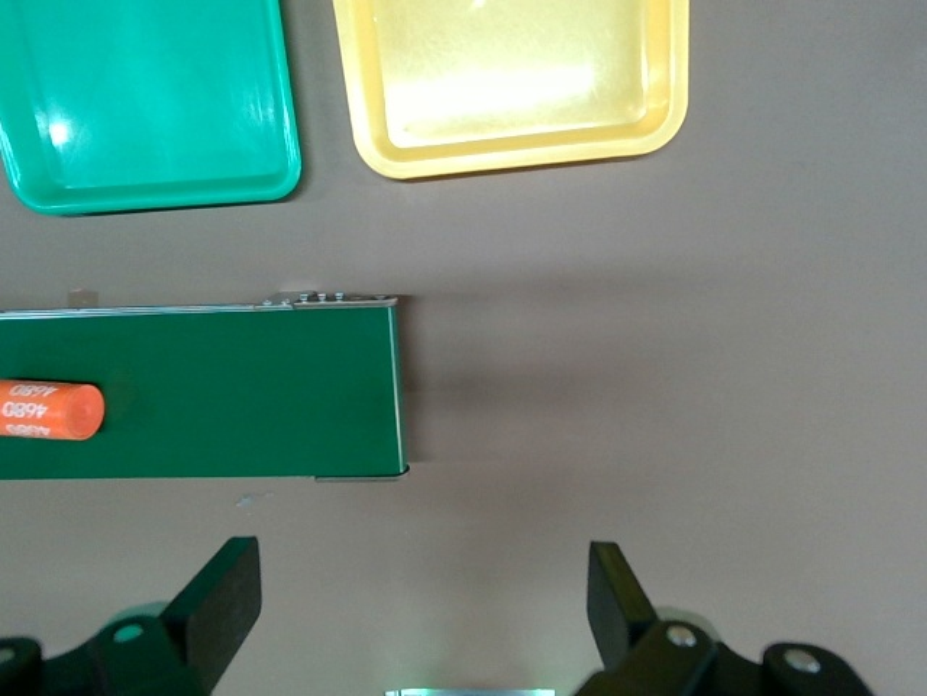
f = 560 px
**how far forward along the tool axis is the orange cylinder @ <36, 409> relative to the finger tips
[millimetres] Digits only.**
285

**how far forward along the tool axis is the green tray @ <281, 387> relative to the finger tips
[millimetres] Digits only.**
309

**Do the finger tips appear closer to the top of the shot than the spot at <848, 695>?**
yes

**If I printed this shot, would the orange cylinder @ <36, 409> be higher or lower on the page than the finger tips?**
higher

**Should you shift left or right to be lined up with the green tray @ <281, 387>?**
left

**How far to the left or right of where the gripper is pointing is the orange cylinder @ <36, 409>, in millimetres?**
left: 332

